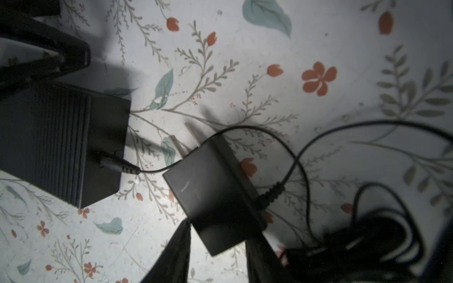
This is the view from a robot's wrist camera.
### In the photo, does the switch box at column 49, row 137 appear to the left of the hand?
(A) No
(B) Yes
B

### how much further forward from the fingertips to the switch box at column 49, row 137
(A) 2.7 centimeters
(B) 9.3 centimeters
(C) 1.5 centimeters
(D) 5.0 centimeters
A

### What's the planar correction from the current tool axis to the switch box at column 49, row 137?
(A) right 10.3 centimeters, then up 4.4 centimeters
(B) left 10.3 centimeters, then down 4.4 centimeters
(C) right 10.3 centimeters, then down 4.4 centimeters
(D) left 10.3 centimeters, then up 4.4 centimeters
D

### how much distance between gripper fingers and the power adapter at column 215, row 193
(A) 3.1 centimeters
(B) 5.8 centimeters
A

